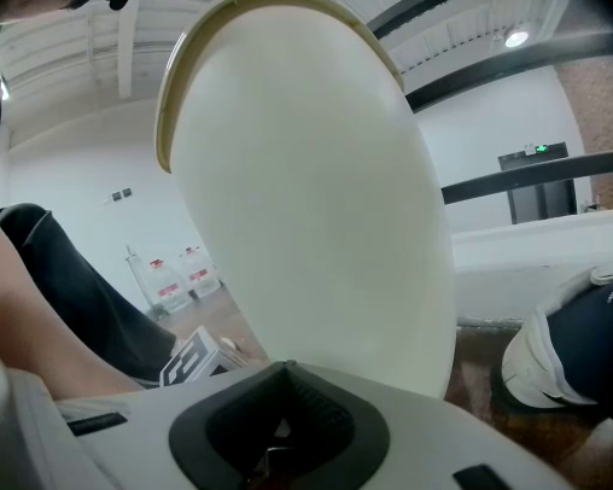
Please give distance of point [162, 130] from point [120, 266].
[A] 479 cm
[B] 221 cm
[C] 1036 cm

B

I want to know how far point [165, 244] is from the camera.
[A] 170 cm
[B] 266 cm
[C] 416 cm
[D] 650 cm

A

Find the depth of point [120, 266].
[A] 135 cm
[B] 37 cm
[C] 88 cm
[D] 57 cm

A

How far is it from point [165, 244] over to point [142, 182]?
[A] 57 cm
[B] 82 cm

B

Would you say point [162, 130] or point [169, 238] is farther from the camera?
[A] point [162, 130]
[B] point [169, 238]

B

